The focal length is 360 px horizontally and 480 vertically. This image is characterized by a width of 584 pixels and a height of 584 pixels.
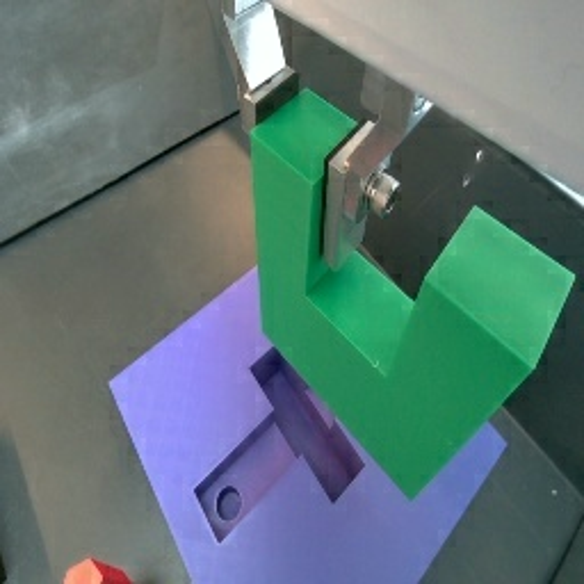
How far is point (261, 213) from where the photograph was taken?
0.470ft

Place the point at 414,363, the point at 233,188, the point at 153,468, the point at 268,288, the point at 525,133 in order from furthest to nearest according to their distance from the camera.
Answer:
the point at 233,188, the point at 153,468, the point at 268,288, the point at 414,363, the point at 525,133

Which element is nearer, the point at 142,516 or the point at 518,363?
the point at 518,363

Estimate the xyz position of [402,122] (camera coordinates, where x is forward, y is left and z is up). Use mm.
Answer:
(103, -34, 37)

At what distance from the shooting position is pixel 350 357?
0.470 ft

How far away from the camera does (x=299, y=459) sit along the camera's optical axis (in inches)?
10.61

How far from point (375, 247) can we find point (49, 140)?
0.404m

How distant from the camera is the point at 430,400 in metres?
0.119

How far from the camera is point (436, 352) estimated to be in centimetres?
10.7

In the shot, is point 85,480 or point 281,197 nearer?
point 281,197

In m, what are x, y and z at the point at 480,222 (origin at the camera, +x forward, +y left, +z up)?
(0.106, -0.058, 0.016)

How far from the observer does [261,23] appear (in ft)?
0.398

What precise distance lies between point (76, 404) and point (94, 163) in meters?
0.237

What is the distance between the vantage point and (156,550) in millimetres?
286

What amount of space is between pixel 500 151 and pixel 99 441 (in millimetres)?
399

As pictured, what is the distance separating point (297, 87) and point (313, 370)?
0.096m

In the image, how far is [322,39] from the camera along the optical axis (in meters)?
0.399

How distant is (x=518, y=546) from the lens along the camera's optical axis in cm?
29.7

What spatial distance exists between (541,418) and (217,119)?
0.479 metres

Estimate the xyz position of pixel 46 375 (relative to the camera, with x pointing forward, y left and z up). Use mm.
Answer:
(347, 235, -62)

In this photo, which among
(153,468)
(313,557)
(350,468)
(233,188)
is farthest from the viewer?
(233,188)

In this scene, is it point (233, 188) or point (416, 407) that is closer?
point (416, 407)

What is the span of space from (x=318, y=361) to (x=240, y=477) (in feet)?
0.500
